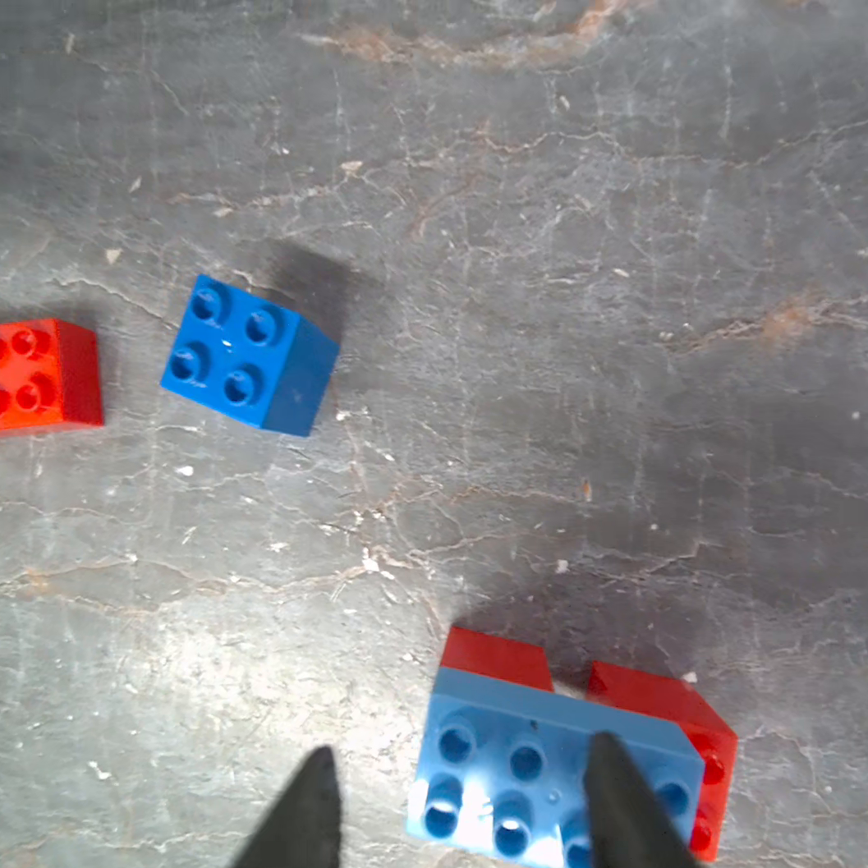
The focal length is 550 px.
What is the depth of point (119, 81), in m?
0.20
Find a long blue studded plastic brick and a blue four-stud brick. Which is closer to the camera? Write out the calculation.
Long blue studded plastic brick: at (506, 744), depth ≈ 12.6 cm
Blue four-stud brick: at (254, 357), depth ≈ 15.4 cm
Compare the depths: 12.6 < 15.4
Closer to the camera: long blue studded plastic brick
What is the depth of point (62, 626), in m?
0.20
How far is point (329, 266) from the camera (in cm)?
19.2
